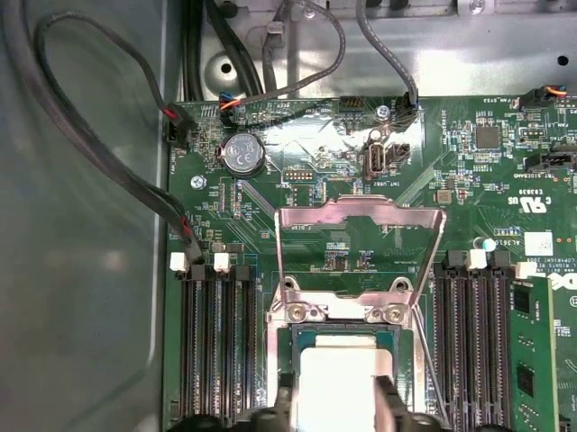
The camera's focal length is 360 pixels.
Figure out whether the spot at (77,14) or the spot at (488,19) is nearer the camera. Answer in a sentence.
The spot at (77,14) is in front.
Which one's further back, the spot at (88,90) or the spot at (177,188)? Answer in a sentence.
The spot at (177,188) is the more distant one.
So how far away from us is the spot at (226,364) in this picture? Tell me briefly.
6.9 in.
I'd like the distance from the camera to the spot at (41,269). Answer in a sentence.
It's roughly 4.0 in from the lens.
What's the distance from my viewpoint to the spot at (513,79)? Tell me briefly.
Roughly 7.6 in from the viewpoint.
Give me the direct distance from the spot at (513,79) to the spot at (41,269). Tell me briefly.
Roughly 9.2 in.
